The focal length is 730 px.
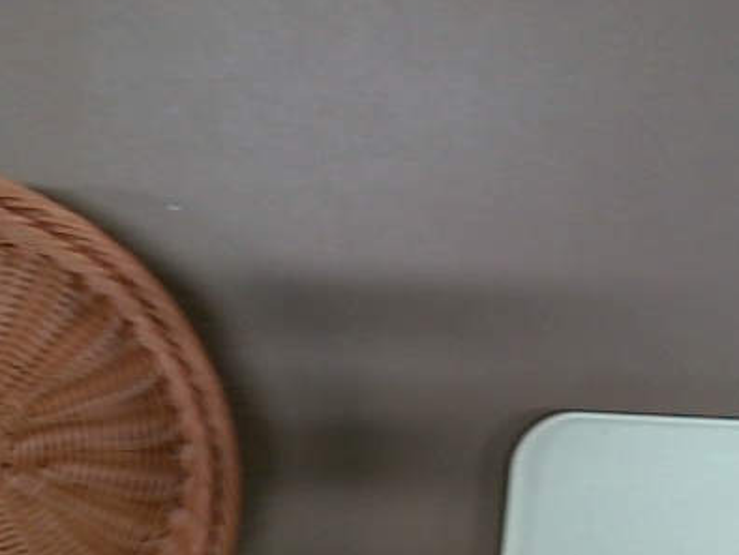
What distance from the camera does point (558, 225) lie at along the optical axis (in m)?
0.382

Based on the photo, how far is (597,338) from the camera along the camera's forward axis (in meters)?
0.389

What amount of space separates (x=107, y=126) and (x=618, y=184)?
0.857 feet

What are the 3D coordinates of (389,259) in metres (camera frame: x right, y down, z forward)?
(0.011, -0.009, 0.383)

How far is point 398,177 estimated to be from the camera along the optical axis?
0.378 m

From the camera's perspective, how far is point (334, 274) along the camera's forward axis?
1.257ft

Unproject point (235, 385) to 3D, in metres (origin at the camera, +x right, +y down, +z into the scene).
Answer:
(-0.072, 0.058, 0.389)

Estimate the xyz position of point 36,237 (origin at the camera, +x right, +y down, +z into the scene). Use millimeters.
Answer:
(-153, -18, 339)

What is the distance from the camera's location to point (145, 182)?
0.376m

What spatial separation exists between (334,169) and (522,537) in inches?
8.98

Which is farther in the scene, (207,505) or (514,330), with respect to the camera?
(514,330)

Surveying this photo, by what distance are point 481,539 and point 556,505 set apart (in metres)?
0.047

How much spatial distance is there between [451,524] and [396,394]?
8.2cm

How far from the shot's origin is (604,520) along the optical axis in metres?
0.400

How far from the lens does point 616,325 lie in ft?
1.273

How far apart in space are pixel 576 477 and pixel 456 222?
0.157 meters

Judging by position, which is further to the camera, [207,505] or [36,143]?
[36,143]

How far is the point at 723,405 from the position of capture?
0.394 meters

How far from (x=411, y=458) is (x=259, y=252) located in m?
0.139

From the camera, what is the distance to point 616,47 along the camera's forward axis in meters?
0.372
